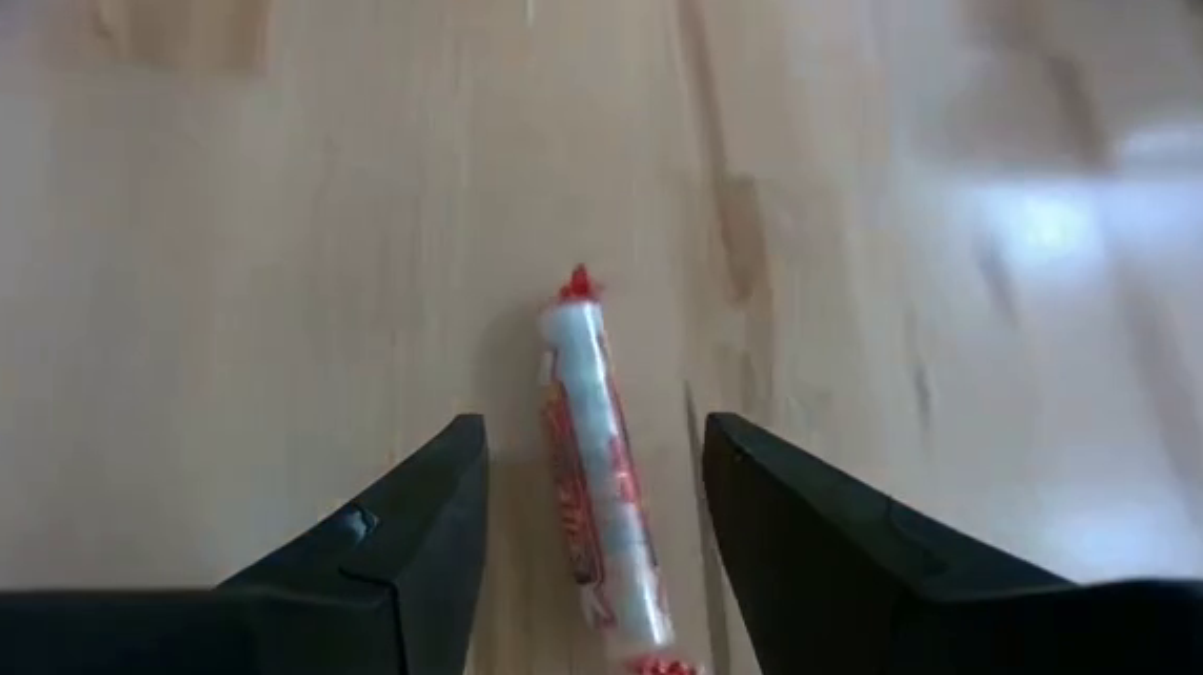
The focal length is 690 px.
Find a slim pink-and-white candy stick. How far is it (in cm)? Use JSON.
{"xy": [610, 549], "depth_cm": 11.7}
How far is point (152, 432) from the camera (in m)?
0.12
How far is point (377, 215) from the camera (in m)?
0.14
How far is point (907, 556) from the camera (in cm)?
6.4
